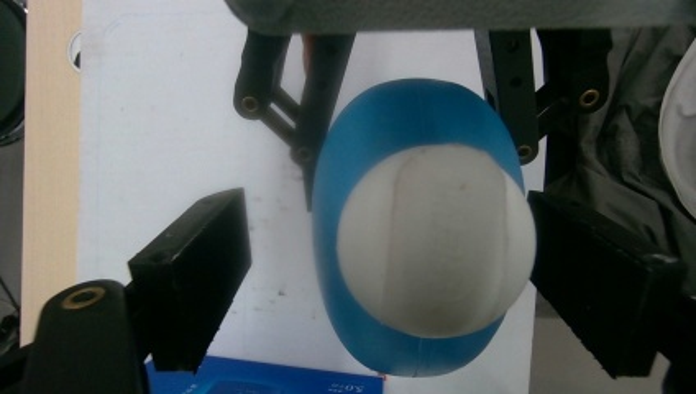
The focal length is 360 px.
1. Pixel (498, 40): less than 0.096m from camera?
yes
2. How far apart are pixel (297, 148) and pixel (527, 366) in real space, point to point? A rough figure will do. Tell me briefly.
Pixel (527, 366) lies at a distance from pixel (297, 148) of about 0.37m.
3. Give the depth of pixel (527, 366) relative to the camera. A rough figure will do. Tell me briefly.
Pixel (527, 366) lies at roughly 0.35m from the camera.
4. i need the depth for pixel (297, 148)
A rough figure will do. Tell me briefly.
The camera is separated from pixel (297, 148) by 0.09m.
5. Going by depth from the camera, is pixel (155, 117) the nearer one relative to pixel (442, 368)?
no
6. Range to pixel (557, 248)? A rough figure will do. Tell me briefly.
The distance from the camera to pixel (557, 248) is 0.10m.
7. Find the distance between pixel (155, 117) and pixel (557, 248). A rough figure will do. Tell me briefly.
In the real scene, pixel (155, 117) and pixel (557, 248) are separated by 0.41m, point to point.
